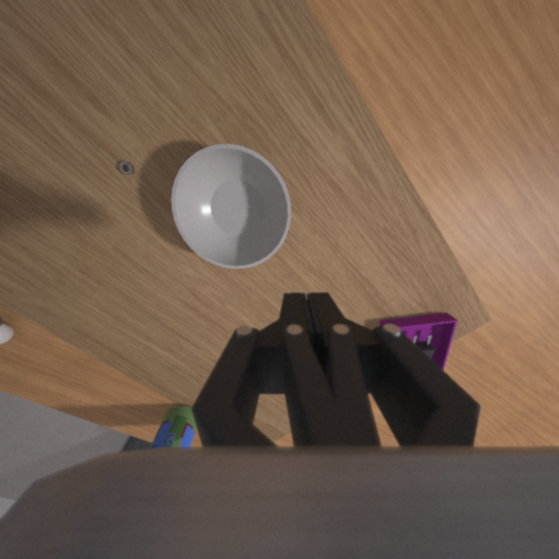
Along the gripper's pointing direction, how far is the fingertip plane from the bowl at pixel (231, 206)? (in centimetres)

13.4 centimetres ahead.

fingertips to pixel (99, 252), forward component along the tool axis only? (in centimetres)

About 13.4 centimetres along the axis.

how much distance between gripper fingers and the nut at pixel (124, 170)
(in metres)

0.214 metres.

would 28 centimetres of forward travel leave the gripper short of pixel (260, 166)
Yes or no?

no

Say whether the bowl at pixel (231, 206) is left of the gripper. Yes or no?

yes

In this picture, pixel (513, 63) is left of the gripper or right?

My answer: right.

